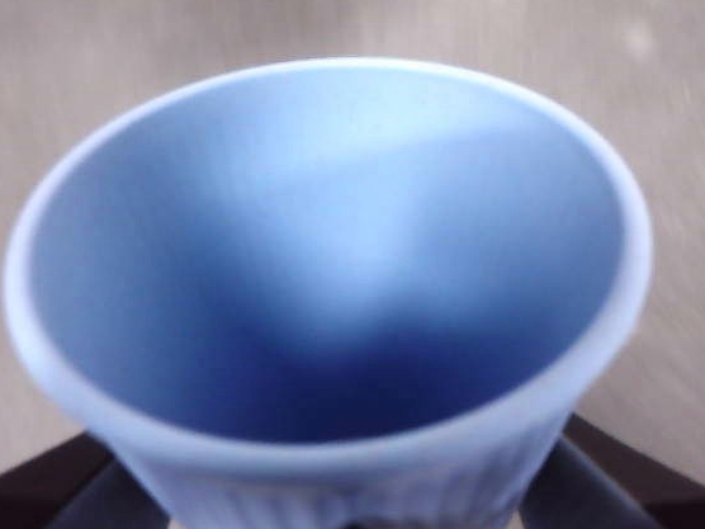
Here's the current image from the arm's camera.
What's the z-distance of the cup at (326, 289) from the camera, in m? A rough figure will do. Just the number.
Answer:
0.13
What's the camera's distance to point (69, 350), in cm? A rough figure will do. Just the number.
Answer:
7
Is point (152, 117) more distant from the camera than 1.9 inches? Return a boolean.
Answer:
true
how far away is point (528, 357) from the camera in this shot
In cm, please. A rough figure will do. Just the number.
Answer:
10
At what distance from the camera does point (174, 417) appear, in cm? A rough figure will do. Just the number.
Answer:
10
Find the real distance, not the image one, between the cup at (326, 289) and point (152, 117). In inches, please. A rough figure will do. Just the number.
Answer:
2
